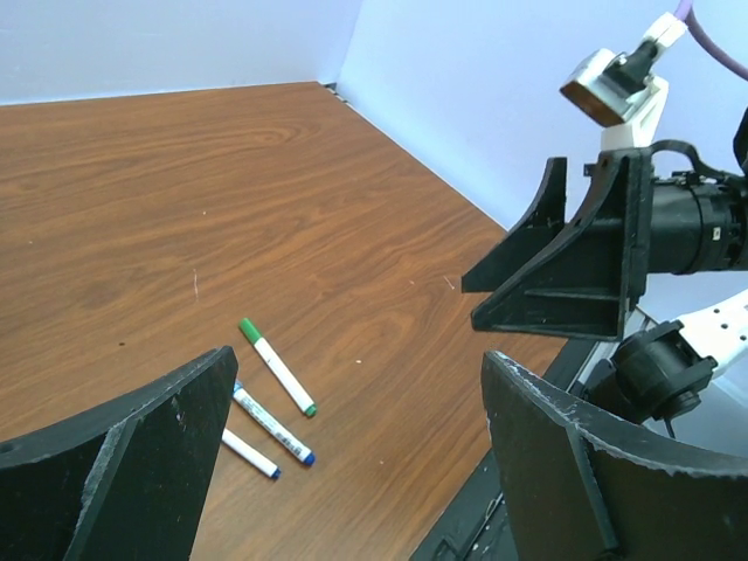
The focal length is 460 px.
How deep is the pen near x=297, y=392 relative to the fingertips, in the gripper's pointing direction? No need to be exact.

approximately 13 cm

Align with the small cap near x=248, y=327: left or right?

left

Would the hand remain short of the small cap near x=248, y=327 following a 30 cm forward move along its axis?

no

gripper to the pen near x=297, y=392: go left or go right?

left

